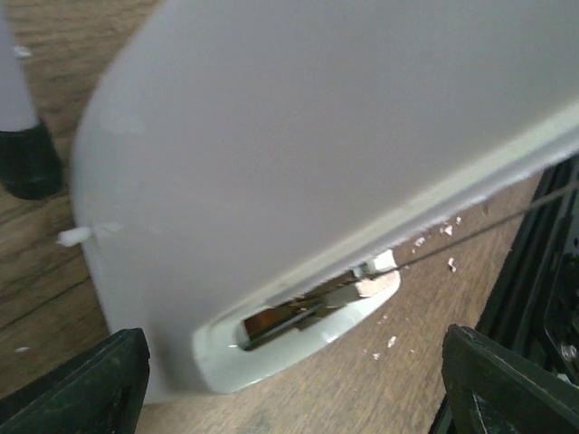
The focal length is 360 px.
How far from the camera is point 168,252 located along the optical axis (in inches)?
3.30

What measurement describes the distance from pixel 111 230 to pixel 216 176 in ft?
0.184

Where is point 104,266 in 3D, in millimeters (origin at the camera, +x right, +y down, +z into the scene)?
(-63, 15, 118)

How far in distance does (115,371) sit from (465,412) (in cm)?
8.1

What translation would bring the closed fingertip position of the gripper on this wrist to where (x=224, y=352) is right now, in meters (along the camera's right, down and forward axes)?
(-0.017, -0.002, -0.008)

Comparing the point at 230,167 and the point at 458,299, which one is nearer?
the point at 230,167

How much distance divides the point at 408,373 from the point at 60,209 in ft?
0.649

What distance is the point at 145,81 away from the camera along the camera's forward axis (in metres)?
0.077

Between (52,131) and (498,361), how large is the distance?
16.7 cm

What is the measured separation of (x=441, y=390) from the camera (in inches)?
8.65

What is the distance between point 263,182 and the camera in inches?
2.37

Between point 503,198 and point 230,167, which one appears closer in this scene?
point 230,167

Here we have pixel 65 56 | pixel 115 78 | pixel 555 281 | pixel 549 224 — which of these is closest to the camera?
pixel 115 78

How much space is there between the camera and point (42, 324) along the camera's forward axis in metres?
0.121

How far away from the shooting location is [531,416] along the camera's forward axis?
0.200 ft

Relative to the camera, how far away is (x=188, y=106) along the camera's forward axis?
2.71 inches

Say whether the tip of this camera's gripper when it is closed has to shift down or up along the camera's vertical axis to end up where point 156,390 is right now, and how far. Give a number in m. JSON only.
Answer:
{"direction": "down", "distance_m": 0.018}

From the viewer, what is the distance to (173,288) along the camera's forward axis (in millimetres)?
86

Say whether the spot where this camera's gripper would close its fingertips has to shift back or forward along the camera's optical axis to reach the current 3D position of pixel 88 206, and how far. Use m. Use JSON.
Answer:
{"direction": "forward", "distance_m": 0.023}

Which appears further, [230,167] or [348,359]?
[348,359]

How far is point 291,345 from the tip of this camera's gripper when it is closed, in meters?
0.003

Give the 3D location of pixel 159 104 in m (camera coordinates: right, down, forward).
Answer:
(-0.028, -0.025, 0.075)

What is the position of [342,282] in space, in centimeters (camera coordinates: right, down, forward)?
(1.3, 1.6, 9.2)

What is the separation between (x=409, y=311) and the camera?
0.736 ft

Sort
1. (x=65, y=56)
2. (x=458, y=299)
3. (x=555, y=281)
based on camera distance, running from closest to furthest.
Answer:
(x=65, y=56), (x=458, y=299), (x=555, y=281)

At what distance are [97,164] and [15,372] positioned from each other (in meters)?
0.074

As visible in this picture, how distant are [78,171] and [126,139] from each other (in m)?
0.044
